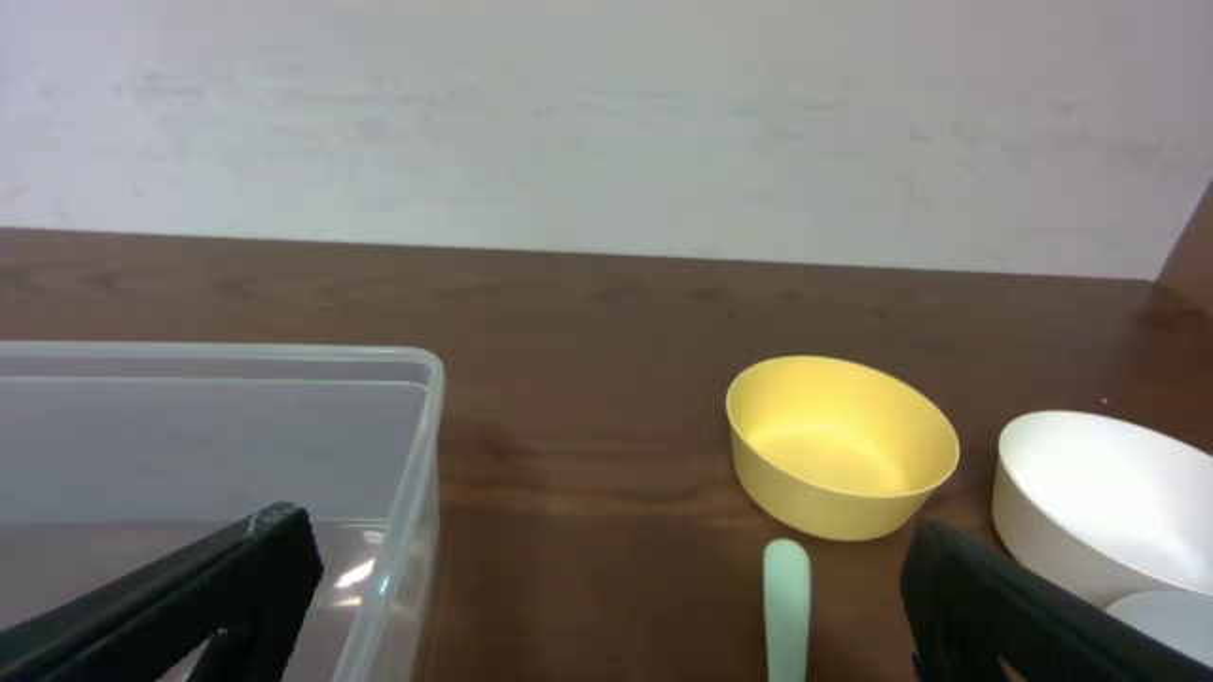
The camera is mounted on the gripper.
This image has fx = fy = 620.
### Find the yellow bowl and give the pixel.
842,446

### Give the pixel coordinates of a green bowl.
I can't see the green bowl here.

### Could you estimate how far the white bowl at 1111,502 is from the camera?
about 13.0 in

